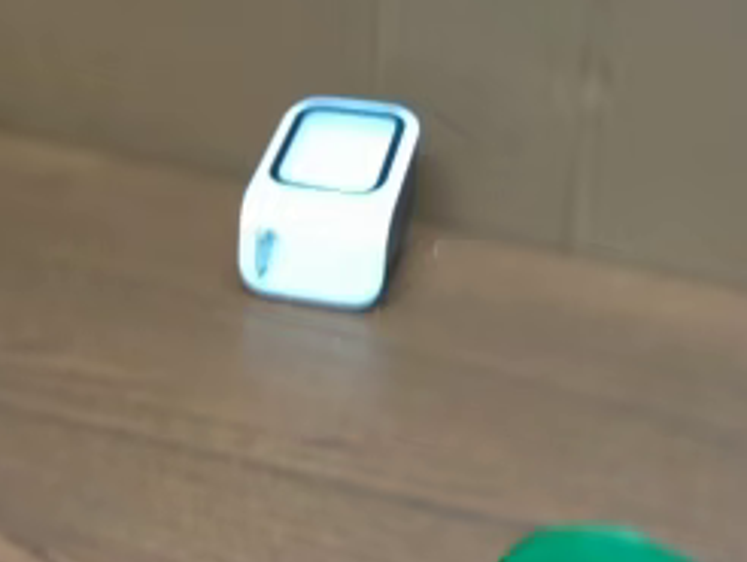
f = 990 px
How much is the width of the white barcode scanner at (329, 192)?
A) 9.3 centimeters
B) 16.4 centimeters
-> A
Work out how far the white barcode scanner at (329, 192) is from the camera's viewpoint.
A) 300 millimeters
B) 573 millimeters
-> B
